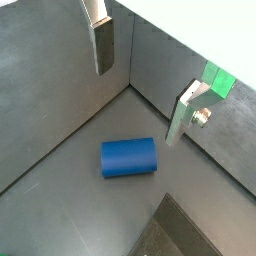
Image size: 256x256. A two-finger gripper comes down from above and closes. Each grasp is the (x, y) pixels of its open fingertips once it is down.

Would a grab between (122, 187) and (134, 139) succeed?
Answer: Yes

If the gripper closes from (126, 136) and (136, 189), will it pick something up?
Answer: Yes

